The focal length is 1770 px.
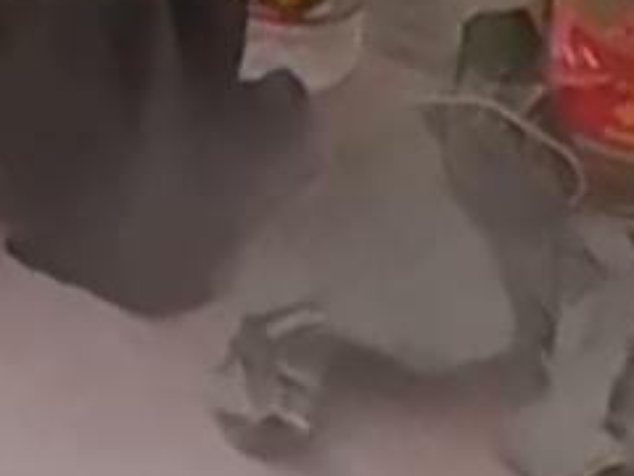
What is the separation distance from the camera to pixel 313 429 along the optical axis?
116.5 centimetres

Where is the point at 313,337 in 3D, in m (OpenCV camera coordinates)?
(-0.003, 0.067, 1.204)

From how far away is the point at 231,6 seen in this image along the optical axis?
1.55 metres

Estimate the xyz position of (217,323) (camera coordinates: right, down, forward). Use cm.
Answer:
(-6.8, 5.9, 121.4)

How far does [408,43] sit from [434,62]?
0.100 ft

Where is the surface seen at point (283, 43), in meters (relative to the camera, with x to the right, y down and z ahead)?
(-0.030, -0.174, 1.576)

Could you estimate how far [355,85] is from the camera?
160.2 centimetres

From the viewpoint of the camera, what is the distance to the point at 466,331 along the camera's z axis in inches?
48.06

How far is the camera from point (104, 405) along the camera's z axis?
3.886 feet

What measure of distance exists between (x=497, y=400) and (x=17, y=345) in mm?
338

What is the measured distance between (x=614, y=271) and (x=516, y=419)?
182 mm

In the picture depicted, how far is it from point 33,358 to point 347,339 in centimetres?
22.1

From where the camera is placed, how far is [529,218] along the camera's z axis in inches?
51.92

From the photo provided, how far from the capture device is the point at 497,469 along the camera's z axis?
1152mm

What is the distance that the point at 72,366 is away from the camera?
122.2cm

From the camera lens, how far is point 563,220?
1.34 metres
